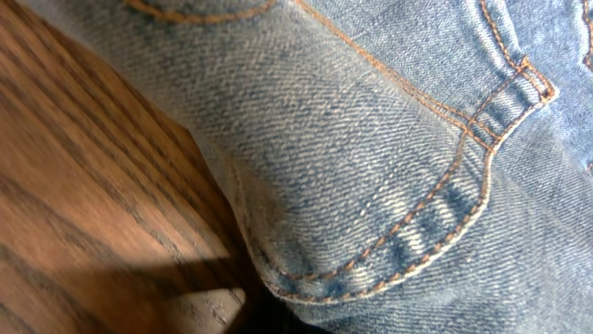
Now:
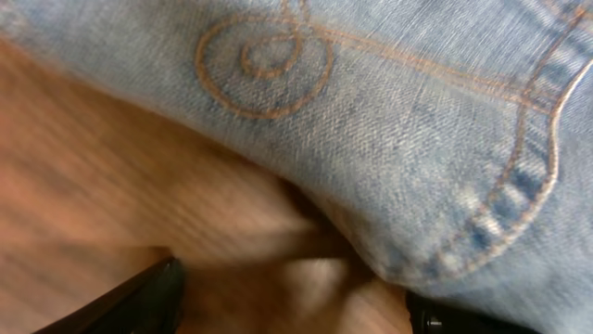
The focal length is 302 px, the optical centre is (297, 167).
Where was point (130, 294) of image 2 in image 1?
on the gripper
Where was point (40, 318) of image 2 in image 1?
out of view
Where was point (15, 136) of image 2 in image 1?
out of view
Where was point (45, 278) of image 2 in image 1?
out of view
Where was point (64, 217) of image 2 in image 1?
out of view
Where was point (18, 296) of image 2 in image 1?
out of view
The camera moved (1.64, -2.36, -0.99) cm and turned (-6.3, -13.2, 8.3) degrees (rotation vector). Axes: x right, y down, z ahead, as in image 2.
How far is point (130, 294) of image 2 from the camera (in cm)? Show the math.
Same point in image 1: it moves with the camera, so can't triangulate
Depth ≈ 6.8 cm
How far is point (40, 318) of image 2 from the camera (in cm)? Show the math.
Same point in image 1: out of view, so can't triangulate
Depth ≈ 8.8 cm
